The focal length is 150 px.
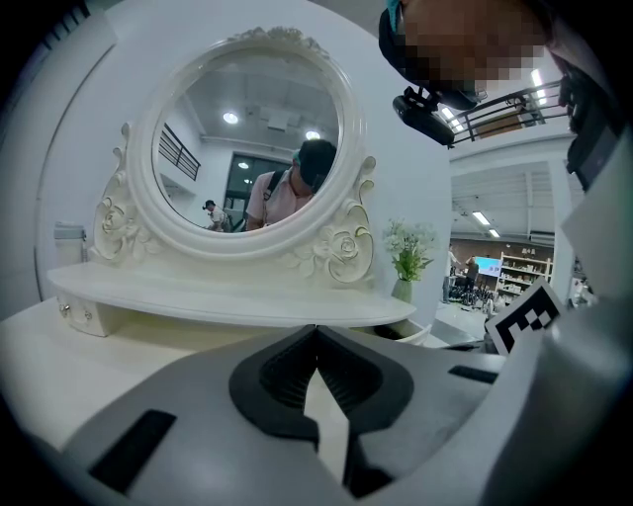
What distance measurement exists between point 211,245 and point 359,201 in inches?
12.43

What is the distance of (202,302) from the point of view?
0.171m

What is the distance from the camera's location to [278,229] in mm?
264

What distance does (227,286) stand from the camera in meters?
0.250

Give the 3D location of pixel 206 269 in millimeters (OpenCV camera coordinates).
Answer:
(-199, 31, 238)

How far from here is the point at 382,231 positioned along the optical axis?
38.2cm

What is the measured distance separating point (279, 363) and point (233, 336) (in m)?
0.237

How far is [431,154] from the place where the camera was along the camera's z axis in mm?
487

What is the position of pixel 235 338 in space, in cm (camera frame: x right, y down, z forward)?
(-14.3, 15.6, 23.1)

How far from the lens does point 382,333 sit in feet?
0.860

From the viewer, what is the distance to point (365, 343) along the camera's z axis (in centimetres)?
7.6

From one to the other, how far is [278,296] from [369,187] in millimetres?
310

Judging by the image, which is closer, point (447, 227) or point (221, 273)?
point (221, 273)

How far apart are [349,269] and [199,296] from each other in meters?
0.294

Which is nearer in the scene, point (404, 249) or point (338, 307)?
point (338, 307)

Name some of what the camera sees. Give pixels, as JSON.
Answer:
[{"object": "oval mirror", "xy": [246, 149]}]

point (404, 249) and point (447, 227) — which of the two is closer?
point (404, 249)

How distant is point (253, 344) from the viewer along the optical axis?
75mm
